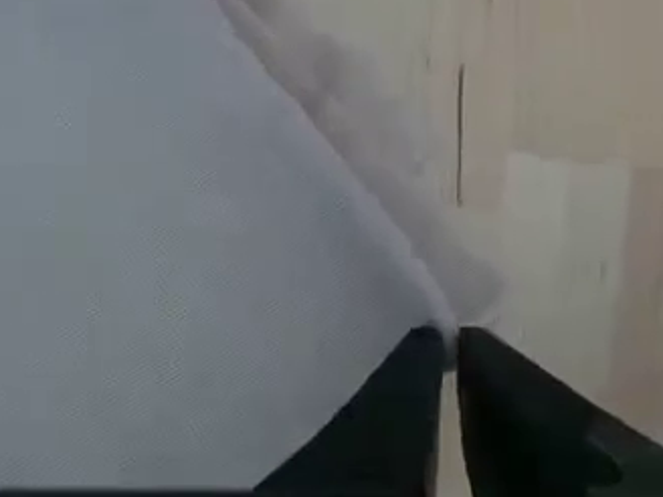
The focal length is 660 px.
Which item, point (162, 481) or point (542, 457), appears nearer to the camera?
point (542, 457)

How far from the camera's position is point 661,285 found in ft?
0.483

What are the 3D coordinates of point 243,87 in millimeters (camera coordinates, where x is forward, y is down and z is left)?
(140, -34, 18)

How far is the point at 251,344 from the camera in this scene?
134 millimetres

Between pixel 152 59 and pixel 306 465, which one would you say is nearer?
pixel 306 465

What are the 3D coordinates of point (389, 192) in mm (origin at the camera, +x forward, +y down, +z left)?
(142, -12, -13)

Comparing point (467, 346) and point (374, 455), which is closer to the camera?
point (374, 455)

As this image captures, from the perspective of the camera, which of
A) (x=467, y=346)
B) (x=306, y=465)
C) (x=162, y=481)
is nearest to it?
(x=306, y=465)

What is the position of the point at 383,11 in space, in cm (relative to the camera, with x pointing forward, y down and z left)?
(14.8, -5.4, -1.2)

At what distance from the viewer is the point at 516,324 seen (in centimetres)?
14.3

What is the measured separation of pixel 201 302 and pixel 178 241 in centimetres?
1.3

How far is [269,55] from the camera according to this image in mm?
143

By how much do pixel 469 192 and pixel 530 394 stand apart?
0.245 ft

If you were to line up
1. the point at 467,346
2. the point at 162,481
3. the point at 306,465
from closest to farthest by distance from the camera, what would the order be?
the point at 306,465 < the point at 467,346 < the point at 162,481

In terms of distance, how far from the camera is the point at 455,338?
0.344ft

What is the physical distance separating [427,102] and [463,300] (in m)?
0.045

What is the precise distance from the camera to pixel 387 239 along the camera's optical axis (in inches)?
5.50

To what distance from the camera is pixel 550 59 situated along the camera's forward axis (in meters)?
0.151

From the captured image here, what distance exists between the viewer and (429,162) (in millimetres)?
145

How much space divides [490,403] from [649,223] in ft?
0.299

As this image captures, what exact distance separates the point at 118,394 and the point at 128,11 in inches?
3.08

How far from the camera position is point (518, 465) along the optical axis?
7.1 centimetres

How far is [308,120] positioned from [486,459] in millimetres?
83
